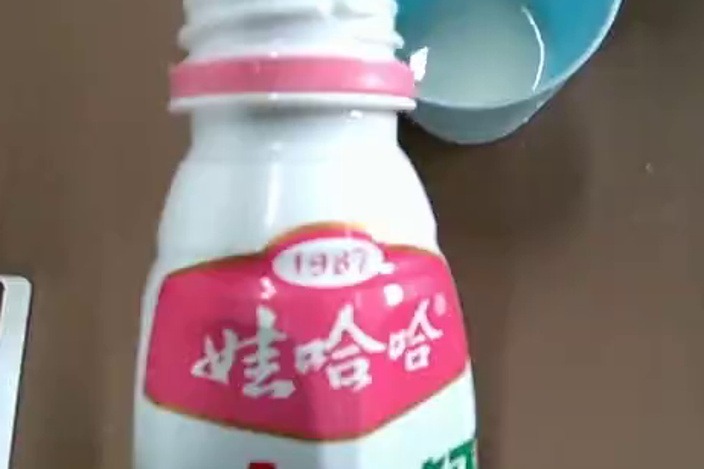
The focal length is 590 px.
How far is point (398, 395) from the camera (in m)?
0.079
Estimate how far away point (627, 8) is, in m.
0.231
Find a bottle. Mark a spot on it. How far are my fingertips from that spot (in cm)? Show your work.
Where the fingertips would meet: pixel (337, 443), depth ≈ 15.6 cm
Bottle: pixel (305, 334), depth ≈ 7.4 cm
Forward = object depth − fingertip depth = 7.4 − 15.6 = -8.2 cm
Right of the fingertips ≈ 0.0 cm
Down from the fingertips ≈ -4.0 cm
Distance = √(forward² + right² + down²) = √((-8.2)² + 0.0² + (-4.0)²) = 9.1 cm
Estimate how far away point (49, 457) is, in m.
0.257
